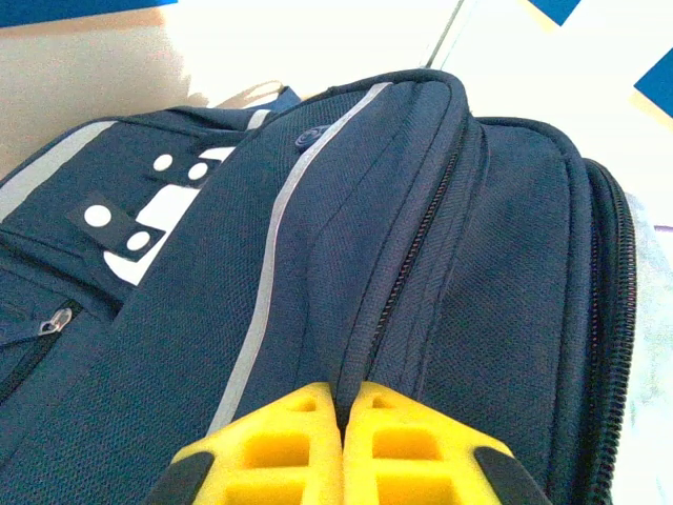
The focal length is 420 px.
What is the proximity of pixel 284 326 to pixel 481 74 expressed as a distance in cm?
58.6

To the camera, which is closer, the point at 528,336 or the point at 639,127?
the point at 528,336

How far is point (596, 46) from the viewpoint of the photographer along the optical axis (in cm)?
47.3

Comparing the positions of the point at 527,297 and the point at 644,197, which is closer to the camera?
the point at 527,297

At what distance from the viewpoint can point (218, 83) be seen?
41.6 centimetres

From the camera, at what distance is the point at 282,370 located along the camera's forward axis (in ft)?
0.41

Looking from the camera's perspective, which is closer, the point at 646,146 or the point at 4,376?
the point at 4,376

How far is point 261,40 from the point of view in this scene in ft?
1.34

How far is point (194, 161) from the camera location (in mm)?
345

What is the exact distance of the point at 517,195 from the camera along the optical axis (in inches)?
5.17

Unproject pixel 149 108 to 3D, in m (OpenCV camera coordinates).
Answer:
(-0.177, -0.135, 0.389)

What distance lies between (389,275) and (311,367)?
38 mm

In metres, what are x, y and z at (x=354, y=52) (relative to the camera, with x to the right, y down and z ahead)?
(0.022, -0.248, 0.512)

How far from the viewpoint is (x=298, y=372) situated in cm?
12.0

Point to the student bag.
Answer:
[473, 263]

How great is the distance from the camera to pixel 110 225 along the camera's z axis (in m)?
0.30

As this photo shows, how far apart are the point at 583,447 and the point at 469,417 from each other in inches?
1.02

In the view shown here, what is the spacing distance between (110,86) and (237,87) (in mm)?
129
